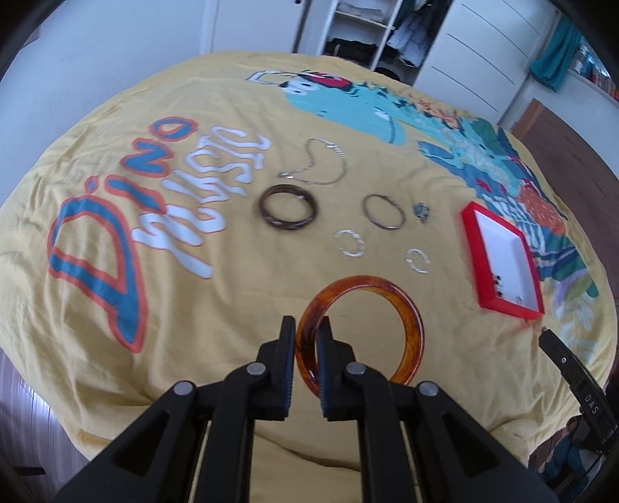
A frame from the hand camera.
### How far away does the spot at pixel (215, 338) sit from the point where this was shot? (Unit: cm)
Roughly 19.1 cm.

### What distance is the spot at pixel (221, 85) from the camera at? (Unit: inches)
Roughly 18.3 in.

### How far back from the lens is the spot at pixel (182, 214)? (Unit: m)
Roughly 0.242 m.

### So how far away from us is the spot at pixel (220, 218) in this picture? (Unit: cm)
Roughly 25.4 cm.

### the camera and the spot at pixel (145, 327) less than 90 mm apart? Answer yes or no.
No.

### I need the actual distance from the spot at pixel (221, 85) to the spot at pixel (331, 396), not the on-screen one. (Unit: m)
Roughly 0.679 m.

